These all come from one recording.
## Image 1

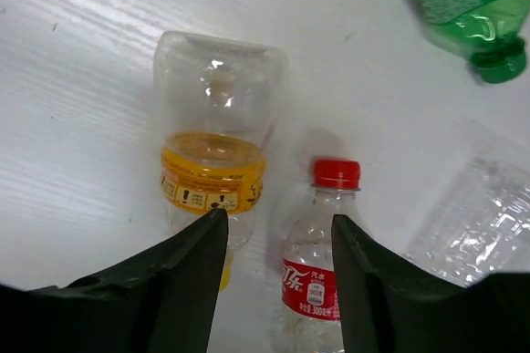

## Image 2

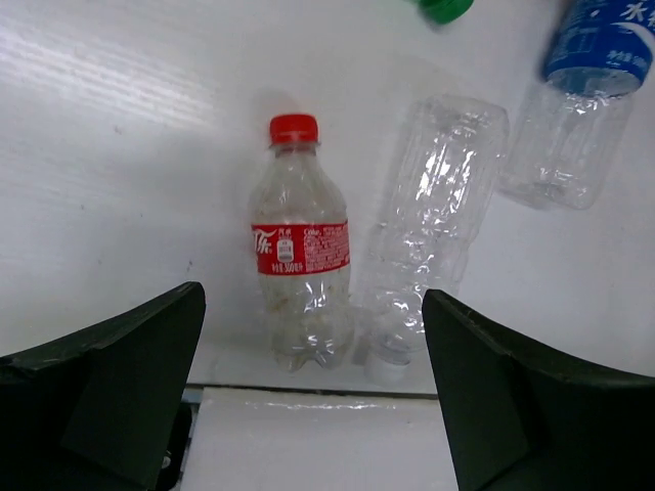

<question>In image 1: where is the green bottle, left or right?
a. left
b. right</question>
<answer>b</answer>
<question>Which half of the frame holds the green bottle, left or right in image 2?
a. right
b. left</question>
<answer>a</answer>
